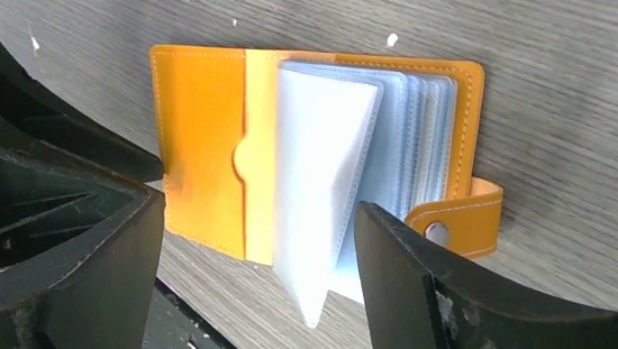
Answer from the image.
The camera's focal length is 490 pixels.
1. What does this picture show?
A gripper's dark fingers are positioned over an orange wallet-like case with clear plastic sleeves, lying on a grey wood-grain surface.
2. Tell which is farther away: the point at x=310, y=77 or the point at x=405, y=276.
The point at x=310, y=77 is the more distant one.
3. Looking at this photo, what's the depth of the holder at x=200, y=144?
Depth: 24.3 centimeters.
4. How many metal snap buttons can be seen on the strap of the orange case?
One
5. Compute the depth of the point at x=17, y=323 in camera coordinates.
Depth: 6.3 centimeters.
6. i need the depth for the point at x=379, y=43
19.0 centimeters, roughly.
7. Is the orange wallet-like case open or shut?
Open
